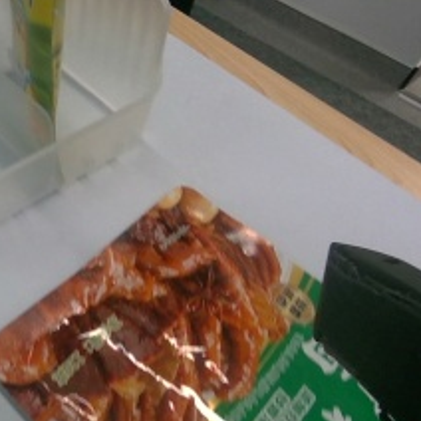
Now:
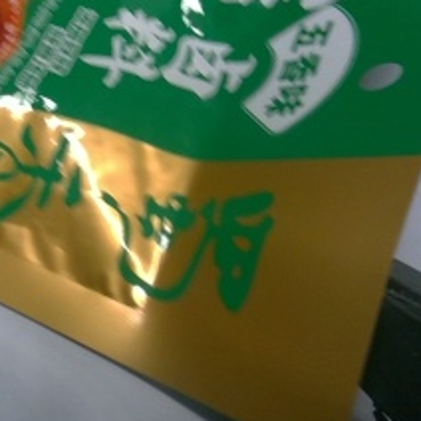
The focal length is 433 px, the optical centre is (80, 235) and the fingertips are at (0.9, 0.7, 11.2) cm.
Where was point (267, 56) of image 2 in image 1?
out of view
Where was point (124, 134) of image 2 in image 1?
out of view
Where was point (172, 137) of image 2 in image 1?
out of view
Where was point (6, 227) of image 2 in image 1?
out of view
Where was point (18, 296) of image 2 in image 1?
out of view
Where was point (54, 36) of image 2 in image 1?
[281, 400]
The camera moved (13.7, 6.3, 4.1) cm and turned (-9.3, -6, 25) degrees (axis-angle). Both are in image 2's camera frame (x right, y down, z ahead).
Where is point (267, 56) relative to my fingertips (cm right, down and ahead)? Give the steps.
Same point in image 1: out of view, so can't triangulate
Depth ≈ 12.4 cm
Right of the camera = (x − centre x) × depth ÷ focal length = (267 − 80) × 12.4 ÷ 433 = 5.4 cm
Down from the camera = (y − centre y) × depth ÷ focal length = (56 − 235) × 12.4 ÷ 433 = -5.1 cm
From the fingertips = (right, down, depth) − fingertips = (5.4, -5.1, 12.4) − (0.9, 0.7, 11.2) = (4.5, -5.8, 1.2) cm
Between the fingers? no
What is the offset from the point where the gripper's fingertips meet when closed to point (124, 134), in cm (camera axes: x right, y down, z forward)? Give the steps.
Same point in image 1: out of view, so can't triangulate
Depth ≈ 12.8 cm
Right of the camera = (x − centre x) × depth ÷ focal length = (124 − 80) × 12.8 ÷ 433 = 1.3 cm
Down from the camera = (y − centre y) × depth ÷ focal length = (134 − 235) × 12.8 ÷ 433 = -3.0 cm
From the fingertips = (right, down, depth) − fingertips = (1.3, -3.0, 12.8) − (0.9, 0.7, 11.2) = (0.4, -3.7, 1.6) cm
Between the fingers? no
